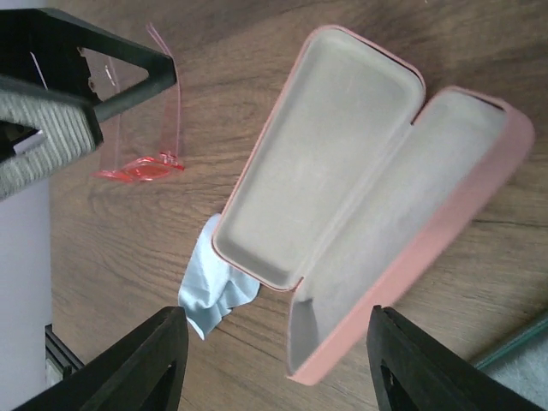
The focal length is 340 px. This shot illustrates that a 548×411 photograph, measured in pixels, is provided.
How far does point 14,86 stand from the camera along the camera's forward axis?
97mm

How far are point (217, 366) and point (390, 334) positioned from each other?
0.901 feet

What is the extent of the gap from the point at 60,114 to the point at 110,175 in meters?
0.293

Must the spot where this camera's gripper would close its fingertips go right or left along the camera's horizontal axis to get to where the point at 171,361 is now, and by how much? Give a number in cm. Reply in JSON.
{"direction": "left", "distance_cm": 2.9}

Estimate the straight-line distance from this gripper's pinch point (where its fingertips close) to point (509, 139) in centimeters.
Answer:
10.2

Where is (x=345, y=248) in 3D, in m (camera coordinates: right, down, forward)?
(0.045, 0.027, 0.205)

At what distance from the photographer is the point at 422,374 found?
0.066 metres

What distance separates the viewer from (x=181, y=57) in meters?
0.334

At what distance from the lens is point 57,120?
0.101 m

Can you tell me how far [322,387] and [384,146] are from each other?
171 mm

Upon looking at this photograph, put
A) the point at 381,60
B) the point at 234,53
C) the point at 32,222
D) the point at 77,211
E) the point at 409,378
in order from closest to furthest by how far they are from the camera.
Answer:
the point at 409,378
the point at 381,60
the point at 234,53
the point at 77,211
the point at 32,222

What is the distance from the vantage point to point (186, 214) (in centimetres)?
33.8

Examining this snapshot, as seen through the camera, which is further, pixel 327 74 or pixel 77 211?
pixel 77 211

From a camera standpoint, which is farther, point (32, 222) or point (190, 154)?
point (32, 222)

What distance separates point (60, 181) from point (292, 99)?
0.581m

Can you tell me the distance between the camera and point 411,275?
0.456 feet

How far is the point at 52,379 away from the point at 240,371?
0.626 m

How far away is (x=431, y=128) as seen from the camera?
0.547 feet

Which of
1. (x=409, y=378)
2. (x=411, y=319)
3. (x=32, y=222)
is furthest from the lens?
(x=32, y=222)

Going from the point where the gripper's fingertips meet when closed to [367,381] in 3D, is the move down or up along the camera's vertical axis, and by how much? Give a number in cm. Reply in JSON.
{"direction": "down", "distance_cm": 7.8}

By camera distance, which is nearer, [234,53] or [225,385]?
[234,53]

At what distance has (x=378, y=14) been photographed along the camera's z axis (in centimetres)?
19.7

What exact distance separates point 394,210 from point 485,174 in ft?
0.197

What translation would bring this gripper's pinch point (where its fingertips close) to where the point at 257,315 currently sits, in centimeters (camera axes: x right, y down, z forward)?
(-1.4, 5.7, 18.1)

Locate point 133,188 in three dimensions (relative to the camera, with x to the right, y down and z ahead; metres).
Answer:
(-0.173, -0.021, 0.414)

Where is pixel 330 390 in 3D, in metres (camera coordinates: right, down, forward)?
(0.040, 0.129, 0.230)

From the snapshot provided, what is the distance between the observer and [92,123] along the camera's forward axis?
105 mm
